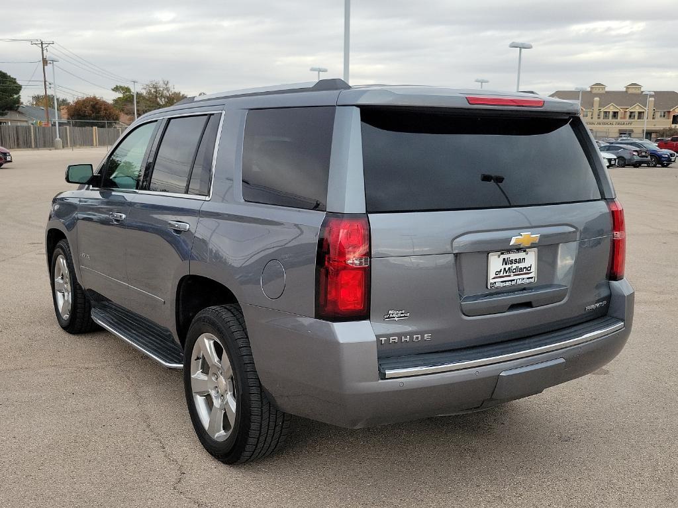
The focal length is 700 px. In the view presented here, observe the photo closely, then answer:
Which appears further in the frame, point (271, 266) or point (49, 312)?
point (49, 312)

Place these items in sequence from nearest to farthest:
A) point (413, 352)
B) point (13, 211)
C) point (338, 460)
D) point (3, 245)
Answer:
point (413, 352) → point (338, 460) → point (3, 245) → point (13, 211)

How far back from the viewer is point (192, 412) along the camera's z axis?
12.5 feet

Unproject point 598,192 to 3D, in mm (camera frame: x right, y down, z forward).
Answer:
(1376, -328, 3693)

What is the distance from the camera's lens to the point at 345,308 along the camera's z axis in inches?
113

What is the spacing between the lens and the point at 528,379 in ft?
10.4

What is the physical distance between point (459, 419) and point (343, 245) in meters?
1.89

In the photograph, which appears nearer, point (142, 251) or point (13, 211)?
point (142, 251)

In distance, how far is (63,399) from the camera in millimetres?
4395

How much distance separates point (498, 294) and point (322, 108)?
3.80ft

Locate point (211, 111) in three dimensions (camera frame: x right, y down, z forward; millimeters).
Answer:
(-716, -802, 3918)

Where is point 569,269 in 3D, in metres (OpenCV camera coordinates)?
(1.14, 0.08, 3.43)

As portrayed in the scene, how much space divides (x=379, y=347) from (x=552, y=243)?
3.41 ft

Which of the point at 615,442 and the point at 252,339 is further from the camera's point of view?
the point at 615,442

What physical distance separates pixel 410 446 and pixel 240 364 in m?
1.14

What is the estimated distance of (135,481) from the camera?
3.36 m

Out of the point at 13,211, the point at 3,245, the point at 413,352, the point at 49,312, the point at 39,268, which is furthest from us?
the point at 13,211

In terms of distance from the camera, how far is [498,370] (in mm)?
3076

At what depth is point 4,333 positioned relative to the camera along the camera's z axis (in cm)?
583

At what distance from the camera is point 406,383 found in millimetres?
2887

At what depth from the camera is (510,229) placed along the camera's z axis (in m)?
3.16

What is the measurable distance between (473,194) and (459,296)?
18.5 inches

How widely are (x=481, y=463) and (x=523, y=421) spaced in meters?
0.68
